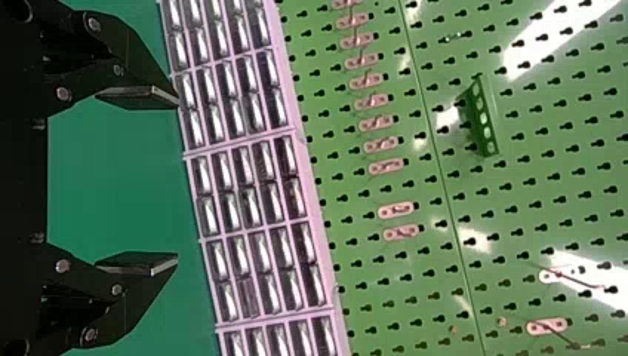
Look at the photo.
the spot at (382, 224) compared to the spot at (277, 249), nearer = spot at (277, 249)
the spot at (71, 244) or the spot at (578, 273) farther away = spot at (578, 273)
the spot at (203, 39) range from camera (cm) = 62.0
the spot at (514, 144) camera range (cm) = 68.2
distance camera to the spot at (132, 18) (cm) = 54.8
